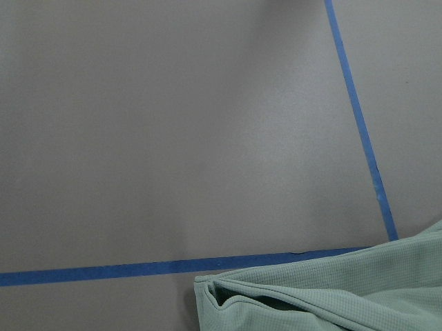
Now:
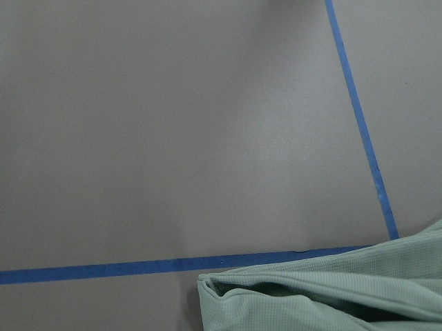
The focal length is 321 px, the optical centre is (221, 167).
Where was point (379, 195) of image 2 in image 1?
[378, 196]
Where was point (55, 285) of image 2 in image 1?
[53, 286]
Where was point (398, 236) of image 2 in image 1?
[397, 237]
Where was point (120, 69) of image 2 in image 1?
[118, 71]
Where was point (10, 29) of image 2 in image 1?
[8, 32]
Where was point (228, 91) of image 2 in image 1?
[226, 92]
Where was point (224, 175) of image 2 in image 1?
[222, 176]
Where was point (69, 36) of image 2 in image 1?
[67, 38]
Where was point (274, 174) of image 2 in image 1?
[272, 175]
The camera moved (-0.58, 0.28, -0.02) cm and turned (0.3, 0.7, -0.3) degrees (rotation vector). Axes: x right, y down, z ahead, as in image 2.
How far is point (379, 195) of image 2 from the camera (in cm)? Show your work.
Same point in image 1: (378, 196)
Lens distortion: small
Without the rotation = (378, 196) rotated by (-0.3, -0.7, 0.3) degrees = (373, 198)
Shift in x = 373 - 379 = -6 px, too small to triangulate
Depth by eye ≈ 31.7 cm
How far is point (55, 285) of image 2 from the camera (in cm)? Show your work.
Same point in image 1: (53, 286)
Lens distortion: small
Without the rotation = (53, 286) rotated by (-0.3, -0.7, 0.3) degrees = (47, 288)
Shift in x = 47 - 55 = -8 px, too small to triangulate
Depth by eye ≈ 24.7 cm
